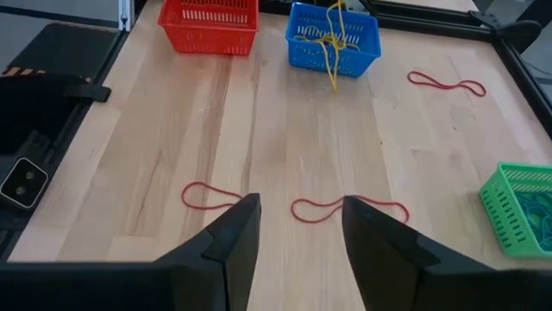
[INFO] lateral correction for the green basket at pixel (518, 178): right
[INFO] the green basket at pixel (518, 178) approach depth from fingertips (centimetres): 24
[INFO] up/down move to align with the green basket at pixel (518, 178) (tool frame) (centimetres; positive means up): -10
